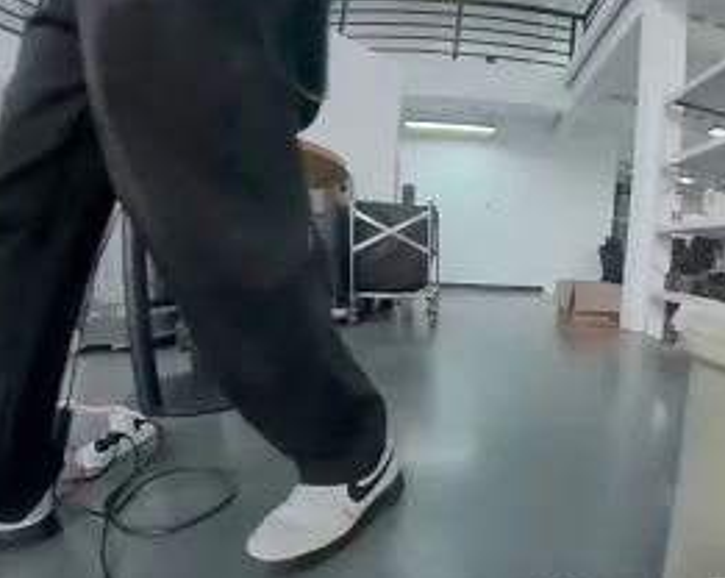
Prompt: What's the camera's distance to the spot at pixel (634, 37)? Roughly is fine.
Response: 268 centimeters

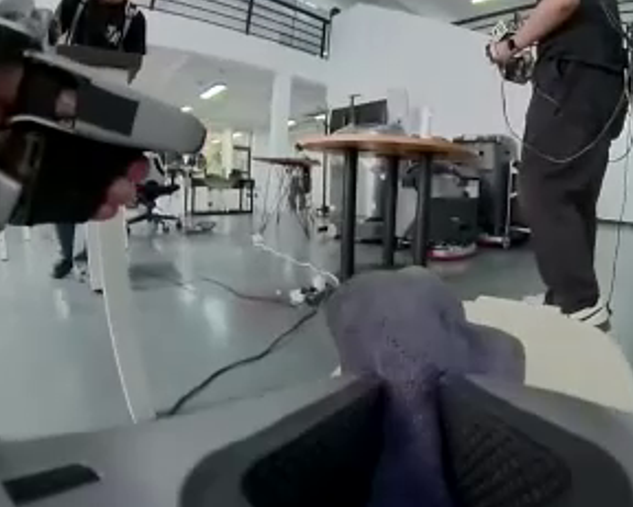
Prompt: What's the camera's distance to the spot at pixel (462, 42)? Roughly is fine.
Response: 327 centimeters

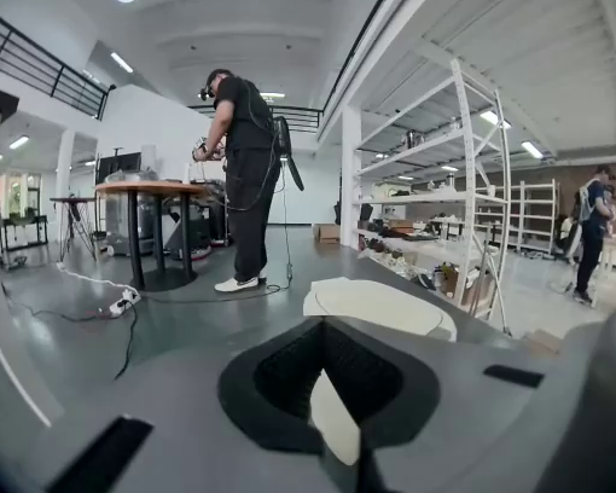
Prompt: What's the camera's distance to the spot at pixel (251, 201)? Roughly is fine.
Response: 110 centimeters

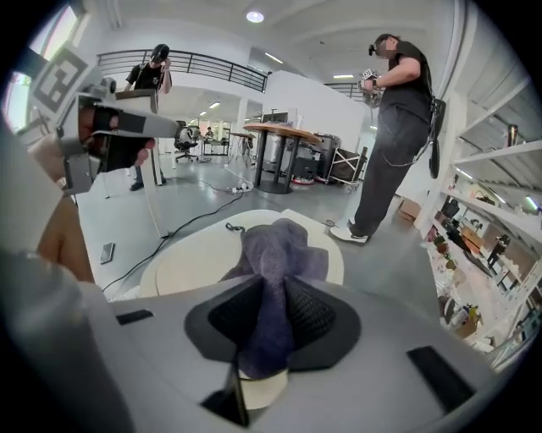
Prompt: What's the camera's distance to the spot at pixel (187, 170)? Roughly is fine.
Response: 205 centimeters

